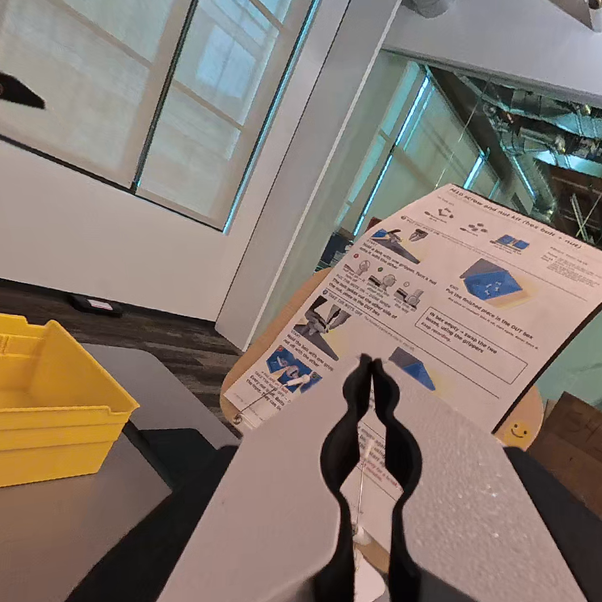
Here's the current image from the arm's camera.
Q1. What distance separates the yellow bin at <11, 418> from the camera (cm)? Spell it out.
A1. Forty-five centimetres.

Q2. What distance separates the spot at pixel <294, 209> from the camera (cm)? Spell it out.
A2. Three hundred seventy centimetres.

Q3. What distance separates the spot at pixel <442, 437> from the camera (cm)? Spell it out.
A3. Nine centimetres.

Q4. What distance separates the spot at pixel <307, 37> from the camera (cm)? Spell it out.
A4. Three hundred sixty-one centimetres.

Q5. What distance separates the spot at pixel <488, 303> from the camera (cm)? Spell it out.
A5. Forty-seven centimetres.

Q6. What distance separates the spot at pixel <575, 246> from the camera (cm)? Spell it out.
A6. Fifty-two centimetres.

